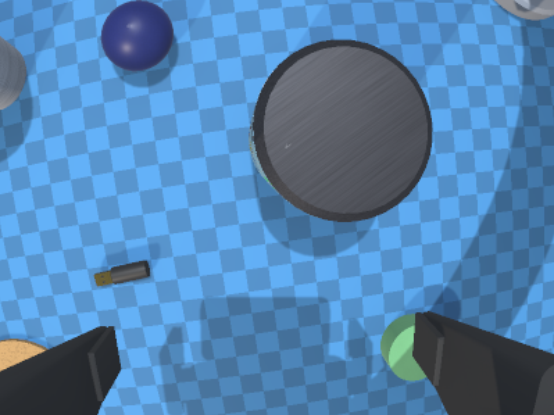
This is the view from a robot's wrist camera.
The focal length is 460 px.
**Question:** Which one is more distant from the lens: pixel (290, 182) or the ball at (136, 35)?
**Answer:** ball at (136, 35)

**Question:** How far from the camera would you say the can at (342, 131) is? (in centimetres) No need to be exact. Number only.
**Answer:** 17

**Question:** camera to the plug at (124, 274) distance pls
(in centimetres) No need to be exact. Number only.
**Answer:** 27

**Question:** Is it more than 74 cm from the camera to pixel (356, 349)? Return a boolean.
**Answer:** False

**Question:** Depth to the cylinder at (400, 349), please. (in centimetres) No need to be exact. Number only.
**Answer:** 28

**Question:** Range to pixel (88, 300)? (in centimetres) No need to be exact. Number only.
**Answer:** 28

**Question:** What distance separates pixel (64, 50) from the camera? (in centimetres) No need to be exact. Number only.
**Answer:** 26

**Question:** How far away from the viewer does pixel (420, 308) sit? (in centimetres) No need to be exact. Number only.
**Answer:** 30

